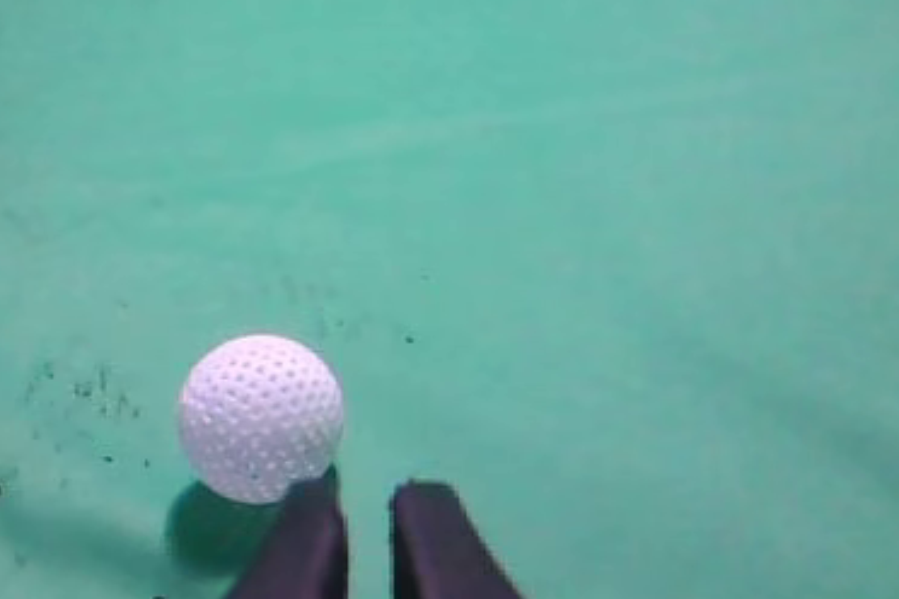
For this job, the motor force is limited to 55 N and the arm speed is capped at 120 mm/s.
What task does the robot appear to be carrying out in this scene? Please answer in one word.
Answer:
Picking
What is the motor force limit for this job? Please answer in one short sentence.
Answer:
The motor force limit is 55 N.
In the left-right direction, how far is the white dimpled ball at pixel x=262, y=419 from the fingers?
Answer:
Just about 19 millimetres to the left.
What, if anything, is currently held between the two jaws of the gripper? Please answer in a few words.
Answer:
Nothing between the jaws
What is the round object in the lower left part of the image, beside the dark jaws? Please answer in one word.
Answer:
Ball
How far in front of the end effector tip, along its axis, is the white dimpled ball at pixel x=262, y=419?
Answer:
124 millimetres in the pointing direction.
